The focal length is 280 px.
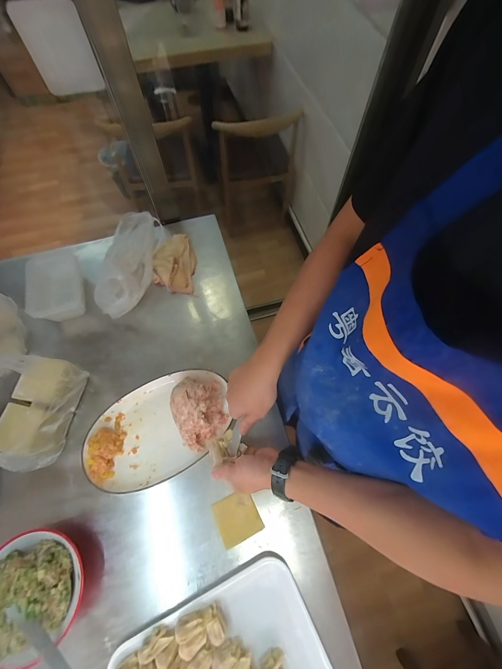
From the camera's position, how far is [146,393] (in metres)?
0.61

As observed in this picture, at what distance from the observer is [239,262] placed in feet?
5.98

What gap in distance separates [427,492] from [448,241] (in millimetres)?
223

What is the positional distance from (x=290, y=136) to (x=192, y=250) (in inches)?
41.86

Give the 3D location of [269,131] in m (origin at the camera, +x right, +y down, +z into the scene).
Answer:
(0.089, -0.976, 1.337)

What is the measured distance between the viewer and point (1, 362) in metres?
0.43

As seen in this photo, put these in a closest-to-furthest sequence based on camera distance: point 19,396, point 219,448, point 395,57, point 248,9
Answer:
point 219,448, point 19,396, point 395,57, point 248,9

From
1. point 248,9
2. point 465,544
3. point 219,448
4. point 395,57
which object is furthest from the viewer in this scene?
point 248,9

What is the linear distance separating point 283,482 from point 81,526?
0.43m

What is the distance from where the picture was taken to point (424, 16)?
597mm

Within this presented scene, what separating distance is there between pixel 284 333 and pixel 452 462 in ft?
0.81

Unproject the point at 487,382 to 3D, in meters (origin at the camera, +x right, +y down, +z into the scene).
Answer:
(0.153, 0.031, 0.181)

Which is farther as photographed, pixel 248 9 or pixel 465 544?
pixel 248 9

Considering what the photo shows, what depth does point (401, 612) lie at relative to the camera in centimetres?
113.3

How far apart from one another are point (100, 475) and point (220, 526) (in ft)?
0.83

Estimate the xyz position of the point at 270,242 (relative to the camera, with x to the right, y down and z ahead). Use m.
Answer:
(0.134, -0.619, 1.882)

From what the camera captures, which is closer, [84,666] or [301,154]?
[84,666]

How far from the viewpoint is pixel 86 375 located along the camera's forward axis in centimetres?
62.9

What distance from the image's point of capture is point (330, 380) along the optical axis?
351 mm

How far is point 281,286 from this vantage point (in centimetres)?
169.1

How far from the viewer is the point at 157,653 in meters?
0.44

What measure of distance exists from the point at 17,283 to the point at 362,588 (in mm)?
1760

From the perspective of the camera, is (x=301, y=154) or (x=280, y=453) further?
(x=301, y=154)
